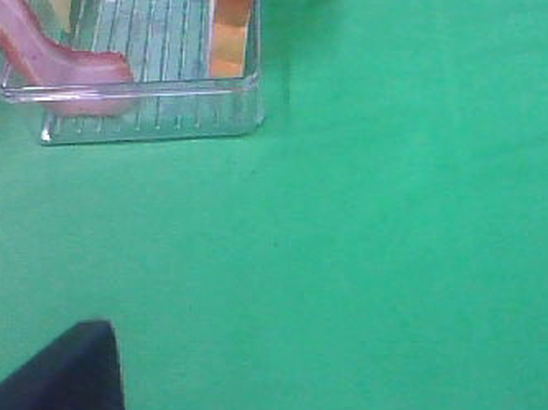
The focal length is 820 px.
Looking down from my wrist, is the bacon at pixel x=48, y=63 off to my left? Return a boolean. true
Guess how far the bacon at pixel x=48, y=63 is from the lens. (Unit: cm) around 44.8 cm
